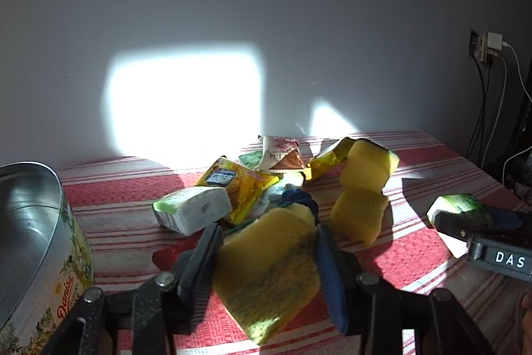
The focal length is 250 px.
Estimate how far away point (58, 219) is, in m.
0.124
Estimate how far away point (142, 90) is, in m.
0.302
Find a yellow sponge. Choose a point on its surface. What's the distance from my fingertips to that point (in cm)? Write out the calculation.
Where the fingertips would meet: pixel (266, 232), depth ≈ 13.1 cm
Yellow sponge: pixel (369, 167), depth ≈ 24.2 cm
Forward = object depth - fingertip depth = 24.2 - 13.1 = 11.1 cm
Right of the fingertips ≈ 10.4 cm
Down from the fingertips ≈ -3.4 cm
Total distance = sqrt(forward^2 + right^2 + down^2) = sqrt(11.1^2 + 10.4^2 + (-3.4)^2) = 15.6 cm
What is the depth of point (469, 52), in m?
0.457
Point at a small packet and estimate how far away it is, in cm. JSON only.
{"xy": [243, 184], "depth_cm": 23.3}
